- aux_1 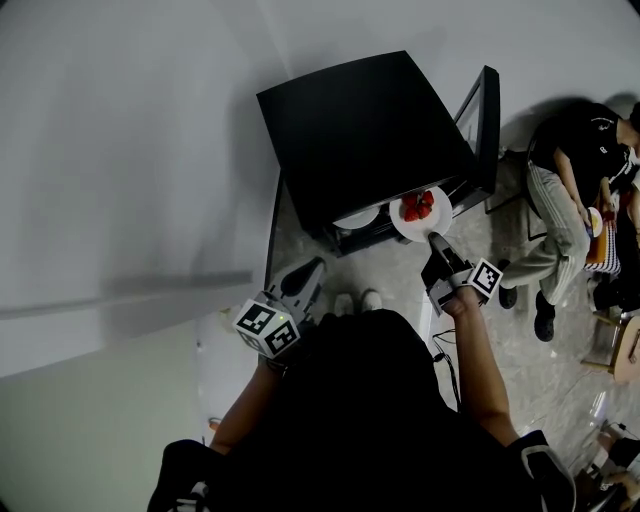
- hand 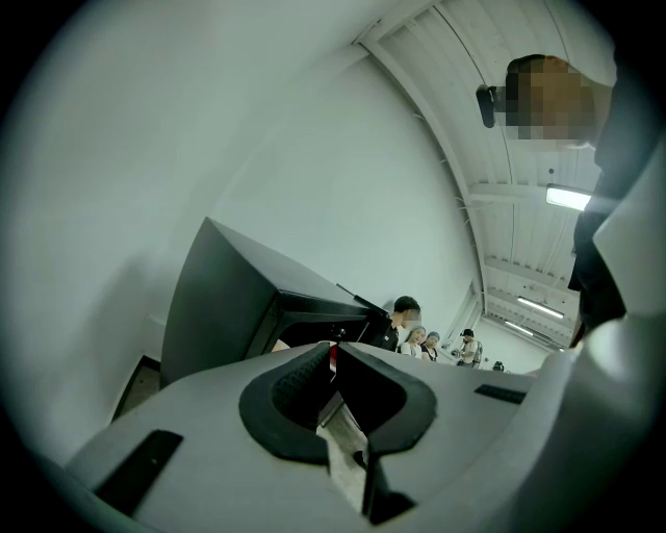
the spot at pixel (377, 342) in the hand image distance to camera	420 mm
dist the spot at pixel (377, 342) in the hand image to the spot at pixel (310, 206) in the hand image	748 mm
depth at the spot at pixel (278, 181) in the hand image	731 mm
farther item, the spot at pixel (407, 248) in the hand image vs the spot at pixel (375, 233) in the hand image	the spot at pixel (407, 248) in the hand image
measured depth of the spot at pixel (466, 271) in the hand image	2274 mm
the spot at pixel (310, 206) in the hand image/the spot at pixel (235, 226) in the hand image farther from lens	the spot at pixel (310, 206) in the hand image
